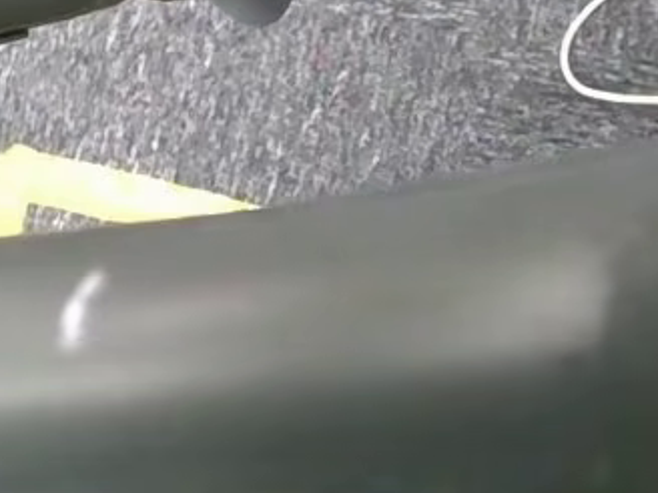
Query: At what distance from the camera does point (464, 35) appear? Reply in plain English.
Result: About 64.4 centimetres.
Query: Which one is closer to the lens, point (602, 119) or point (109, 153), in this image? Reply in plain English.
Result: Point (602, 119).
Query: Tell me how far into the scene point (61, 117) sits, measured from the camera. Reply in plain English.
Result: Estimated at 73.9 centimetres.
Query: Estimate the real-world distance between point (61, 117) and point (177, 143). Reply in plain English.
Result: Roughly 10.9 centimetres in a straight line.
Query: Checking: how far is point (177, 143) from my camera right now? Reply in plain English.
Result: Roughly 71.1 centimetres from the viewpoint.
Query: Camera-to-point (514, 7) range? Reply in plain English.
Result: Point (514, 7) sits about 63.3 centimetres away.
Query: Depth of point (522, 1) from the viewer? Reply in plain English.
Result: Around 63.1 centimetres.
